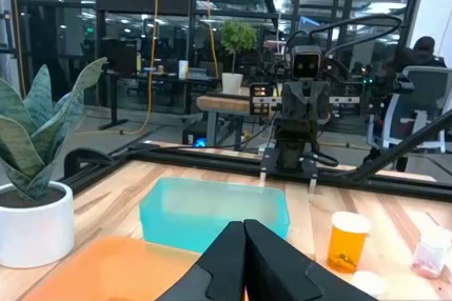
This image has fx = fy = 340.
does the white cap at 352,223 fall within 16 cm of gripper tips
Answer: no
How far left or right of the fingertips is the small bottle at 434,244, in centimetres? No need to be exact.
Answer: 27 cm to the right
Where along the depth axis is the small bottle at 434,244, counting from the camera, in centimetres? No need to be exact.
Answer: 42 cm
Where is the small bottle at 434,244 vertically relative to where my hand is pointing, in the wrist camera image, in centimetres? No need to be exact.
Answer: 17 cm down
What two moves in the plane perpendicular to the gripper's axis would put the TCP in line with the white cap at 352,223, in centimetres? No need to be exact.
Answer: 16 cm to the right, then 14 cm down
